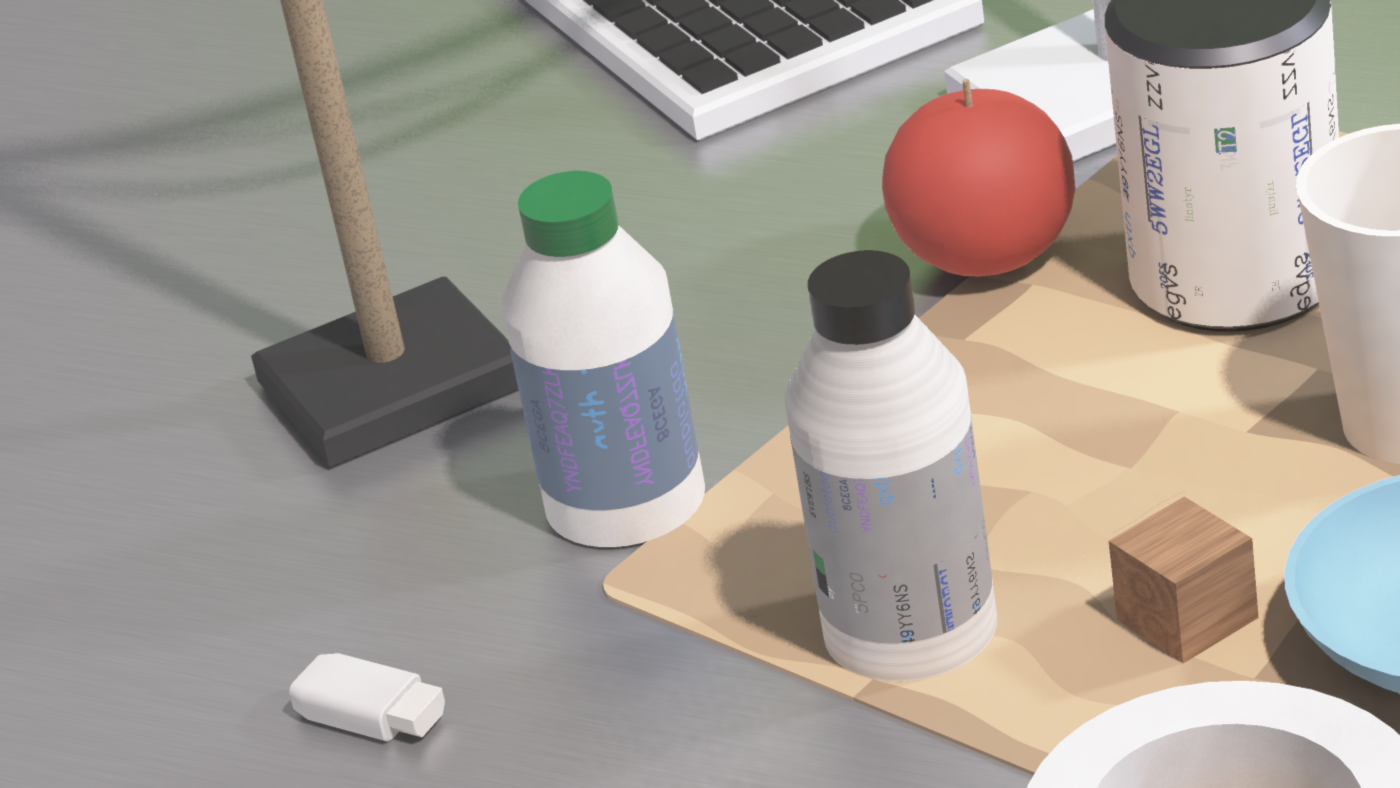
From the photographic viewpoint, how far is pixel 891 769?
3.529ft

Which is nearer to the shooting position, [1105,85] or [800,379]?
[800,379]

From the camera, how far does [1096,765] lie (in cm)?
102.5

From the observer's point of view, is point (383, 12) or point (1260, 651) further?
point (383, 12)

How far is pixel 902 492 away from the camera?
3.498ft

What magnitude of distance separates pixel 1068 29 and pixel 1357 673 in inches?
16.09

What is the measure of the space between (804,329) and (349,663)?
22.8 centimetres

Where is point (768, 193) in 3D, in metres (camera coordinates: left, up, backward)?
(-0.025, 0.074, -1.354)

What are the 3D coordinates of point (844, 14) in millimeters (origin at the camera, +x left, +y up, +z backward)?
(-56, 148, -1423)

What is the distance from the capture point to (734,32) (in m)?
1.424

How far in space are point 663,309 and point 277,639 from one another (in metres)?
0.164

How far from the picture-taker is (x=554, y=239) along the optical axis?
1132mm

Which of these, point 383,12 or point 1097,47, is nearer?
point 1097,47

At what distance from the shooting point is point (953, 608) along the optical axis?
1095 mm

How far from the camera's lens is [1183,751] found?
1.036m

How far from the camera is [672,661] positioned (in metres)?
1.133

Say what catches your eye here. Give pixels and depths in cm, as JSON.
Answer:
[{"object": "block", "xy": [1184, 579], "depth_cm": 107.8}, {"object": "bottle", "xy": [599, 369], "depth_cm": 114.5}]

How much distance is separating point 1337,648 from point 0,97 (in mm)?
687
